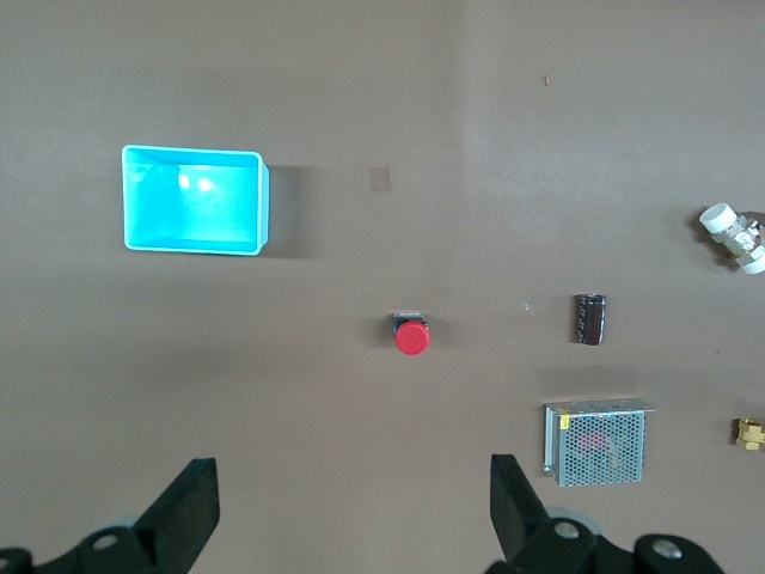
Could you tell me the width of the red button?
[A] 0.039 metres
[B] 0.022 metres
A

